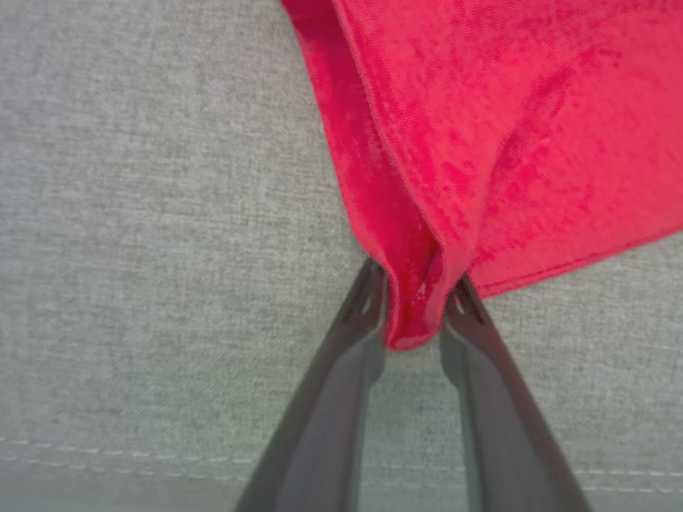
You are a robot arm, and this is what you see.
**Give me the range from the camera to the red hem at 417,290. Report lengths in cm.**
Its depth is about 9.6 centimeters.

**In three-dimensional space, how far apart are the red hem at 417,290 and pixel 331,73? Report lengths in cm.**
Just about 6.1 centimeters.

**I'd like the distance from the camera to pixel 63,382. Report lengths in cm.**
That's 10.6 centimeters.

